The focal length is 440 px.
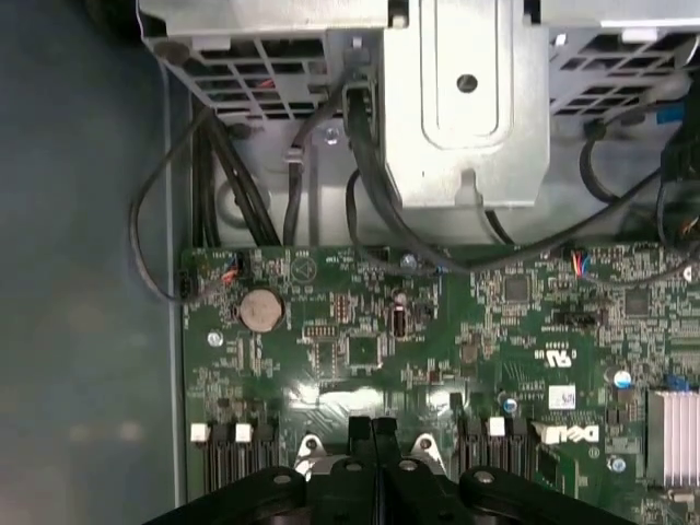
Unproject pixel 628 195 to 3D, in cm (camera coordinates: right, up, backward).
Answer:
(12.2, 3.1, -18.7)

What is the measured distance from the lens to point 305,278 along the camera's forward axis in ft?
0.688

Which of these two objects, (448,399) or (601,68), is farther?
(448,399)

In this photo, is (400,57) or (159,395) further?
(159,395)

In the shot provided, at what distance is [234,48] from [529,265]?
15.8 centimetres

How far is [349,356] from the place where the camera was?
8.28 inches

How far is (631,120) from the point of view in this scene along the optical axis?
21.4cm

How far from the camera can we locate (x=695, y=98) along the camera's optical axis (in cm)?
15.3

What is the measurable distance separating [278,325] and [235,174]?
0.256 feet

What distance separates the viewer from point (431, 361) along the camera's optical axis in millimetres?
210

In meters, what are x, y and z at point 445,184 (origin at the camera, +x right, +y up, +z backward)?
(0.029, 0.024, -0.126)

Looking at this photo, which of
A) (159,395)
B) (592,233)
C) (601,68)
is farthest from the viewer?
(592,233)

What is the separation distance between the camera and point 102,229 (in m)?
0.149

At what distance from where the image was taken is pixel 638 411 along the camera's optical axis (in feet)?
0.683

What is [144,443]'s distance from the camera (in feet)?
0.585

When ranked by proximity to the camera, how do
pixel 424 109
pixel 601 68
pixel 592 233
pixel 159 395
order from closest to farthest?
pixel 424 109
pixel 601 68
pixel 159 395
pixel 592 233

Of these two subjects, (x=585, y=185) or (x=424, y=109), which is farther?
(x=585, y=185)

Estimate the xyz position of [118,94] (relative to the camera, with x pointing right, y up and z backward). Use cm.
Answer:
(-8.6, 6.5, -16.1)

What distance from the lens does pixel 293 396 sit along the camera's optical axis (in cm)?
21.1

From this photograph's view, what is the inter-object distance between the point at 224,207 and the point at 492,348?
151mm

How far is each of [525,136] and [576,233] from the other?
10.8 centimetres

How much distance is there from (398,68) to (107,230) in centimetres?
11.3
